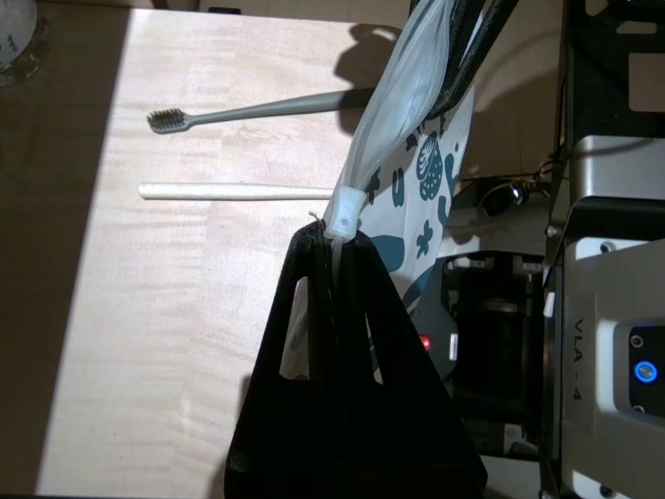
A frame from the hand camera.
d(point (166, 261), the toothbrushes at (171, 121)) (centimetres) = 8.9
depth to point (630, 100) (centimetres) = 41.5
the toothbrushes at (171, 121) depth estimate (centimetres) = 29.1
point (236, 341) range from camera (centimetres) = 28.0
point (153, 339) z-depth (centimetres) = 27.8
Euclidean distance the paler white handle at (234, 193) to the thin grey toothbrush at (259, 111) (centimetres) = 5.7
the thin grey toothbrush at (259, 111) camera range (centimetres) = 30.2
